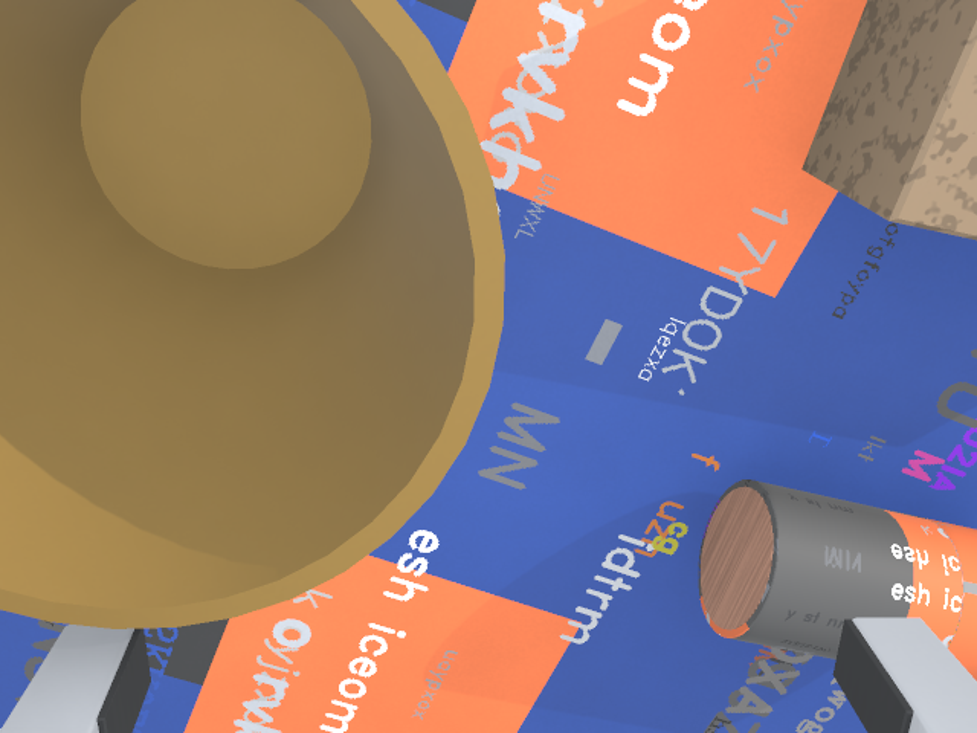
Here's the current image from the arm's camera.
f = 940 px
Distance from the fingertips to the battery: 0.098 m.
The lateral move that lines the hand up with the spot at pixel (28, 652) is 0.102 m to the left.
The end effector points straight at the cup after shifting 0.060 m to the left and 0.031 m up.
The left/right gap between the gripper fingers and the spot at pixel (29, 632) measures 0.101 m to the left.
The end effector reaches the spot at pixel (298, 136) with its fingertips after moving 0.031 m to the left, 0.054 m up and 0.074 m forward.
